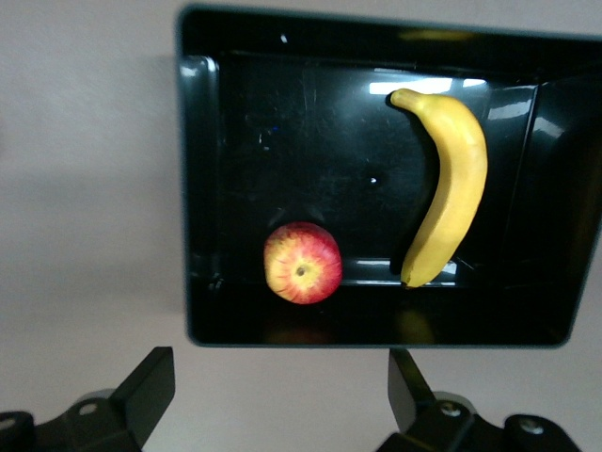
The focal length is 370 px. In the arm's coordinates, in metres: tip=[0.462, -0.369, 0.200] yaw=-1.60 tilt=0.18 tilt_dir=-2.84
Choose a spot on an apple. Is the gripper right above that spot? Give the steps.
Apple: pixel (302, 256)
Going straight down, the gripper lands at: (280, 259)
Offset right in the image: about 0.018 m
Offset up in the image: about 0.002 m
Image right, in the arm's axes = (cos(yaw), sin(yaw)) = (cos(-1.60), sin(-1.60)) = (-0.029, -1.000)
Image up, in the arm's axes = (-sin(yaw), cos(yaw)) = (1.000, -0.029)
Move = offset right * image right + offset up * image up = 0.018 * (-0.029, -1.000) + 0.002 * (1.000, -0.029) = (0.001, -0.018) m
Goal = tip + move = (0.462, -0.369) + (0.001, -0.018) = (0.463, -0.387) m
Distance to move = sqrt(0.001^2 + (-0.018)^2) = 0.018 m
Lined up (within 0.02 m)? 0.018 < 0.02, so yes
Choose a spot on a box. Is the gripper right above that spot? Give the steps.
Box: pixel (293, 134)
Going straight down, the gripper lands at: (280, 259)
Offset right in the image: about 0.015 m
Offset up in the image: about 0.101 m
Image right, in the arm's axes = (cos(yaw), sin(yaw)) = (cos(-1.60), sin(-1.60)) = (-0.029, -1.000)
Image up, in the arm's axes = (-sin(yaw), cos(yaw)) = (1.000, -0.029)
Move = offset right * image right + offset up * image up = 0.015 * (-0.029, -1.000) + 0.101 * (1.000, -0.029) = (0.101, -0.018) m
Goal = tip + move = (0.462, -0.369) + (0.101, -0.018) = (0.563, -0.387) m
Distance to move = sqrt(0.101^2 + (-0.018)^2) = 0.103 m
Lined up (within 0.02 m)? 0.103 >= 0.02, so no
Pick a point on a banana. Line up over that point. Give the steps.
Banana: pixel (454, 129)
Going straight down, the gripper lands at: (280, 259)
Offset right in the image: about 0.152 m
Offset up in the image: about 0.103 m
Image right, in the arm's axes = (cos(yaw), sin(yaw)) = (cos(-1.60), sin(-1.60)) = (-0.029, -1.000)
Image up, in the arm's axes = (-sin(yaw), cos(yaw)) = (1.000, -0.029)
Move = offset right * image right + offset up * image up = 0.152 * (-0.029, -1.000) + 0.103 * (1.000, -0.029) = (0.099, -0.155) m
Goal = tip + move = (0.462, -0.369) + (0.099, -0.155) = (0.561, -0.524) m
Distance to move = sqrt(0.099^2 + (-0.155)^2) = 0.184 m
Lined up to begin with (within 0.02 m)? 0.184 >= 0.02, so no
